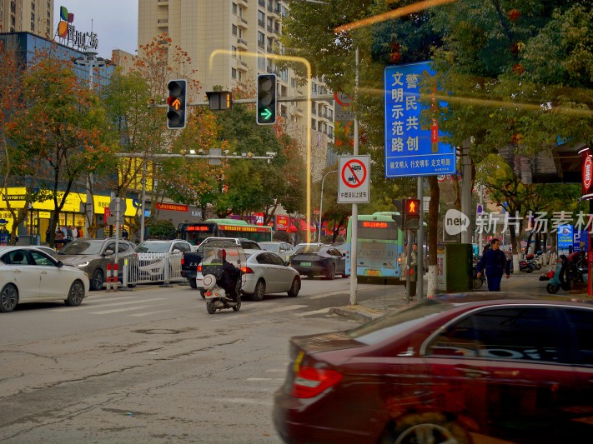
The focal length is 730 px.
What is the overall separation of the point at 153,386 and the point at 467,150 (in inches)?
661

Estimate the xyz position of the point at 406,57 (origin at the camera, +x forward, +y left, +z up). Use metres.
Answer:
(21.11, -3.20, 4.77)

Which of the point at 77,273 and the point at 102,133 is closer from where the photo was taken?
the point at 77,273

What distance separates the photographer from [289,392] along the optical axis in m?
5.44

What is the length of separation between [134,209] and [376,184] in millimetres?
33189

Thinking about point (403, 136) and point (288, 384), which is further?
point (403, 136)

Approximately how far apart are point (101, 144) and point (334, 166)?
125 feet

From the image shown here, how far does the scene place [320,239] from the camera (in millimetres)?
75251

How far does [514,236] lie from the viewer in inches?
2001

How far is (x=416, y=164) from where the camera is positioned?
1983 cm

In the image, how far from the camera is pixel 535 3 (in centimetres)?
1422

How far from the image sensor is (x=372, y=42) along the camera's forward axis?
2058 cm

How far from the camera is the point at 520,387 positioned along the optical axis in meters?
5.02

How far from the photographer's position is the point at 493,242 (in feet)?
74.3

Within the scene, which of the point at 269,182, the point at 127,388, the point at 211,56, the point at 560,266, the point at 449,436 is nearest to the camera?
the point at 449,436

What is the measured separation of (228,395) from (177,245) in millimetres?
21588

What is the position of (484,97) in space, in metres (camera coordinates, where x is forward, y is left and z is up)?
(16.36, -4.22, 2.80)

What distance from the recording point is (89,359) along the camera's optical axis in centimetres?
1070

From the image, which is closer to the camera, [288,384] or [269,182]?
[288,384]

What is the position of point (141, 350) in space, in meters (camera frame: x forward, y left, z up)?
(11.79, 2.51, -2.08)

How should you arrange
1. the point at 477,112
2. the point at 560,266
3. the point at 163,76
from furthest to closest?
the point at 163,76, the point at 560,266, the point at 477,112

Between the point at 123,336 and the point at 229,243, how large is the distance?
16349 millimetres

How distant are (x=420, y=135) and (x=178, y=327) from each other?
881cm
